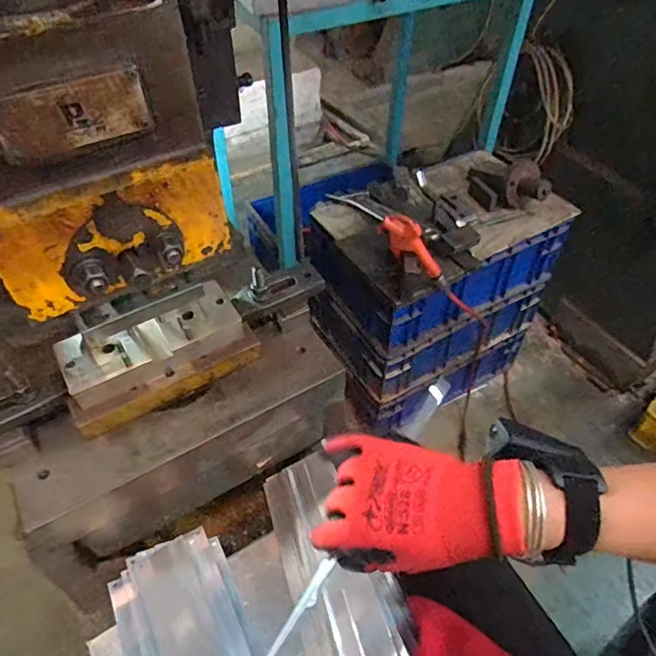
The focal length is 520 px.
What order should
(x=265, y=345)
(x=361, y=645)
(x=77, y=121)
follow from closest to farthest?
(x=77, y=121), (x=361, y=645), (x=265, y=345)

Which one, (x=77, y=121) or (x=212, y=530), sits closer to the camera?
(x=77, y=121)

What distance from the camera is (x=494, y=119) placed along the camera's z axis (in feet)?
4.260

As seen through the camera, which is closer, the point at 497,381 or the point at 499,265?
the point at 499,265

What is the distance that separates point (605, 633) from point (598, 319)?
2.401 ft

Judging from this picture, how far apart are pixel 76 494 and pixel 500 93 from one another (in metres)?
1.231

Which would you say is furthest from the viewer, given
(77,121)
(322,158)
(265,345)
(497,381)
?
(322,158)

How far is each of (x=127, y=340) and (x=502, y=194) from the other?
811 mm

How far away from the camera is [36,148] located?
1.070 ft

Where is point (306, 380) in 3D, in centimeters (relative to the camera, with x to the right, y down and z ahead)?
(-2.5, 6.1, 60.5)

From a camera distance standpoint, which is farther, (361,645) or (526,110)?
(526,110)

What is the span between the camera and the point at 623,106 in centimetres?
110.1

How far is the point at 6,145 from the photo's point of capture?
0.315 metres

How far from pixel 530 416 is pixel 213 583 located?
97.7 centimetres

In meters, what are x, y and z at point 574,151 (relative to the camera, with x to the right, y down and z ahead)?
(0.585, -0.418, 1.236)

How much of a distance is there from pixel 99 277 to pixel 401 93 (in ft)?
4.271

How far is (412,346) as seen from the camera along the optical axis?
1.069 metres

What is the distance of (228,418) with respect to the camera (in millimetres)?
568

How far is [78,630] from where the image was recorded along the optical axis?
1.088 metres

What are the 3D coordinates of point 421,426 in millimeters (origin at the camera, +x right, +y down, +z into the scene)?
(220, 233, 1236)

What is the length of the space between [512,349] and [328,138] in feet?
4.133

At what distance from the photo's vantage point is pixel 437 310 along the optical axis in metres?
1.038

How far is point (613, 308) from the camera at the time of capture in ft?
4.320
